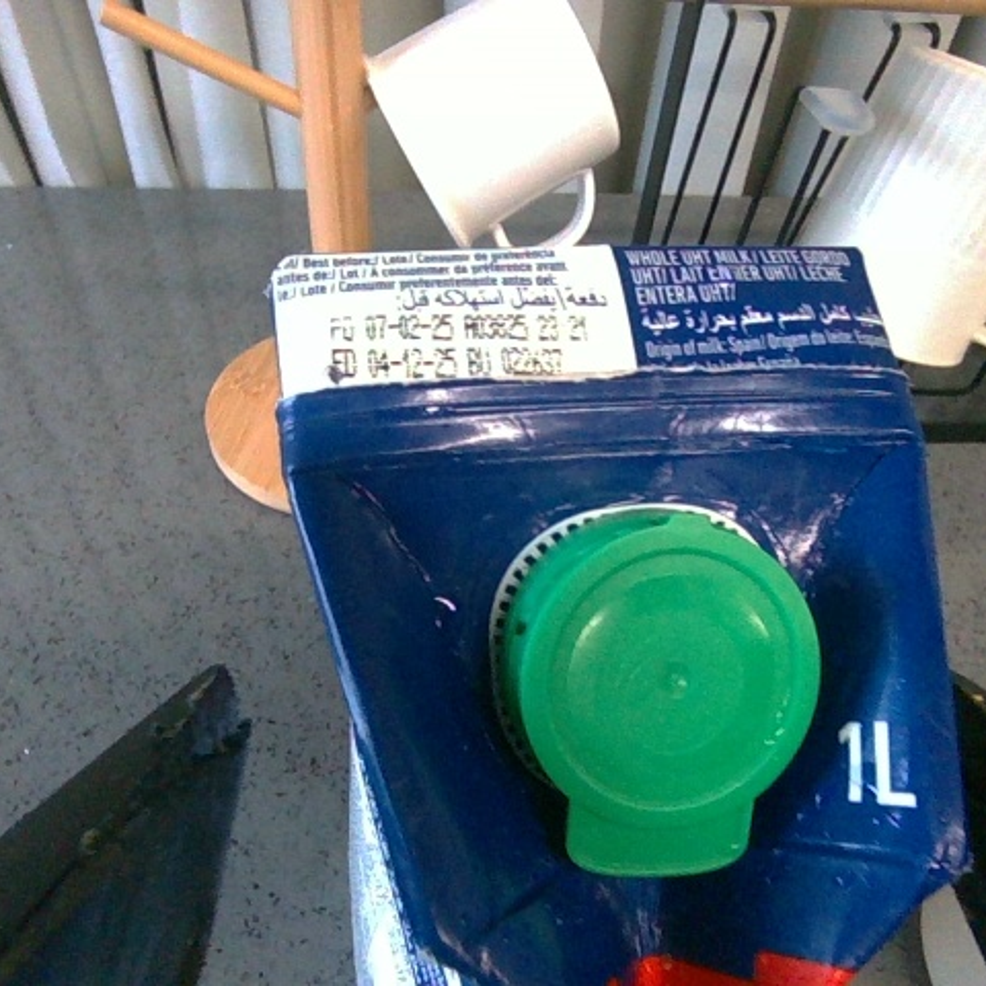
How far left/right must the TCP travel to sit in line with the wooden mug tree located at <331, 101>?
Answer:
left: 0.059 m
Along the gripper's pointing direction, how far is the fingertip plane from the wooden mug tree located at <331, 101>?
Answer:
0.214 m
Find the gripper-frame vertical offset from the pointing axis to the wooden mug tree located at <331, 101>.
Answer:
up: 0.051 m
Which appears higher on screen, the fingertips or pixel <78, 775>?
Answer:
the fingertips
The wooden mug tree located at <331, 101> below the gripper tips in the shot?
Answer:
no
